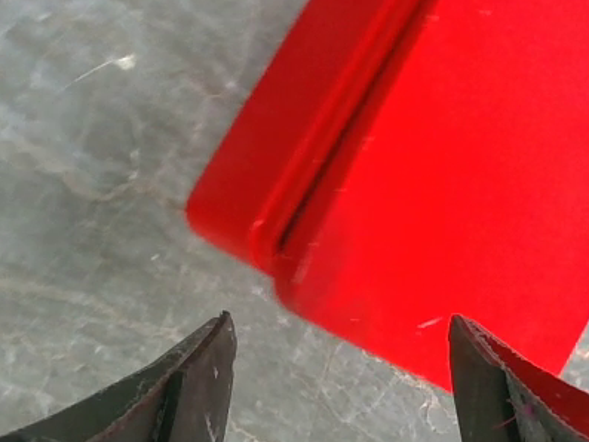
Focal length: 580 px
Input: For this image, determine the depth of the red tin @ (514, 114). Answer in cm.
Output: approx. 22.0 cm
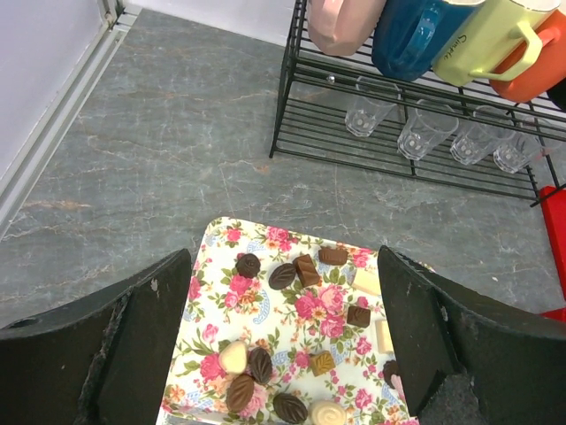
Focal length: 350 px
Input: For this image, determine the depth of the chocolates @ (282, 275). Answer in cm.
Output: approx. 40.1 cm
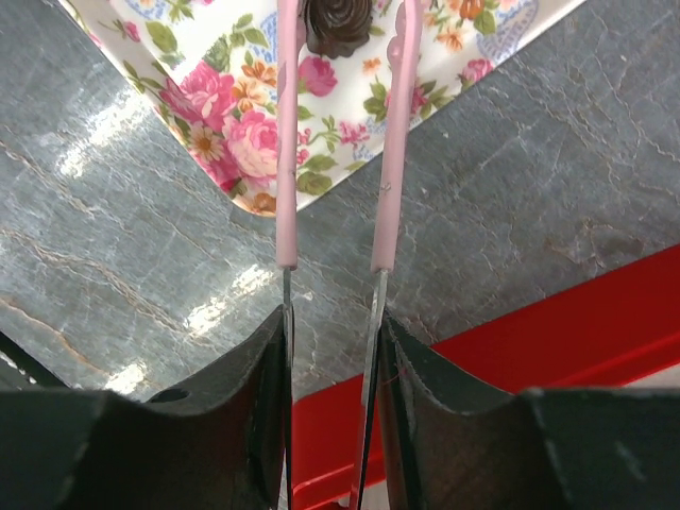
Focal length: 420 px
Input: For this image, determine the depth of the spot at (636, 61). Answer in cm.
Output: approx. 17.8 cm
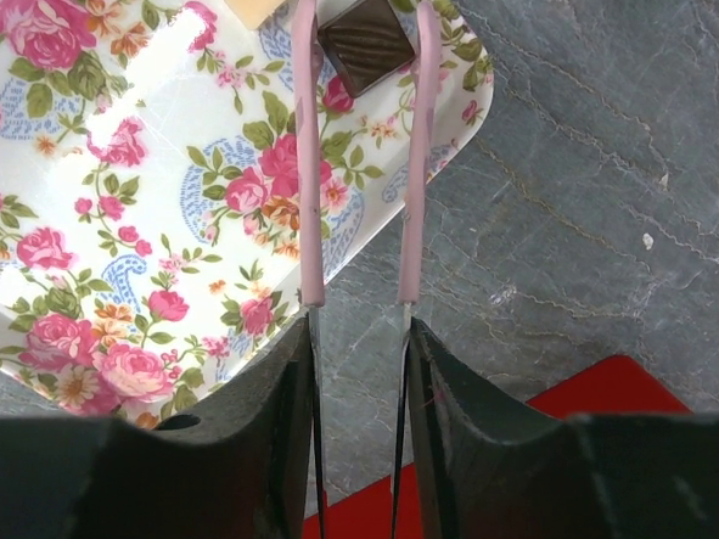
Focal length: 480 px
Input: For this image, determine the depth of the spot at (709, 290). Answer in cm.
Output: approx. 22.0 cm
